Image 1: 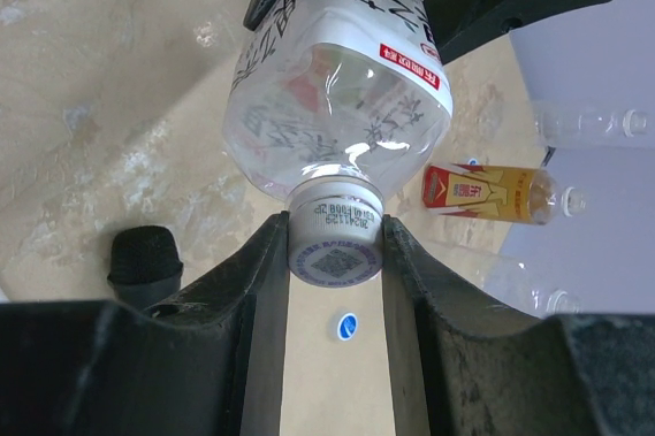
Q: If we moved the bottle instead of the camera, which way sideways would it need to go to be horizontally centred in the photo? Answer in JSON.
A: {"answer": "left"}
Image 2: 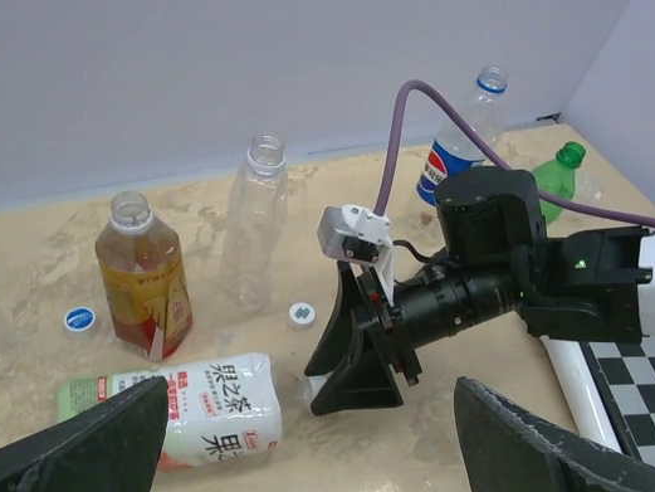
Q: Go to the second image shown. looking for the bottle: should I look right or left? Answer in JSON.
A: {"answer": "left"}
